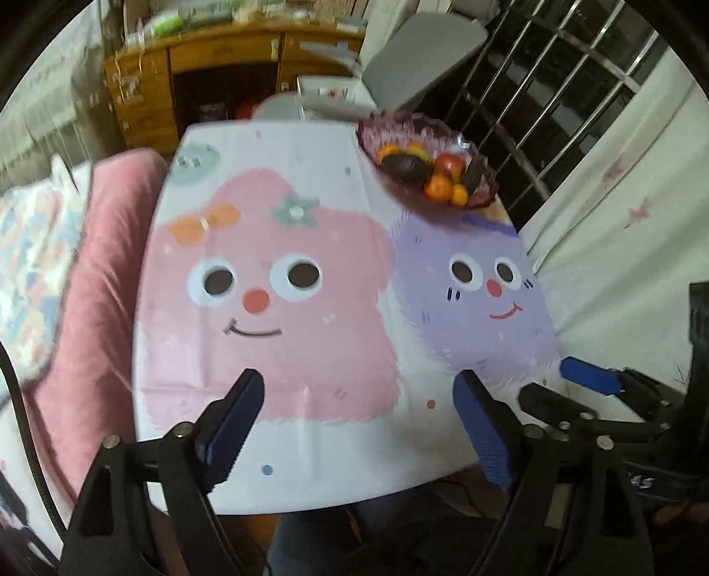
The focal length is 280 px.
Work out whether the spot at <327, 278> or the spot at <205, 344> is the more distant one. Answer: spot at <327, 278>
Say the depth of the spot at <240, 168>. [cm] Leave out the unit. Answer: 41.6
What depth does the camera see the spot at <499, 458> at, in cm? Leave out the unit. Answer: 6.9
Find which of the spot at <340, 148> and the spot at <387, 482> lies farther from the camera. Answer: spot at <340, 148>
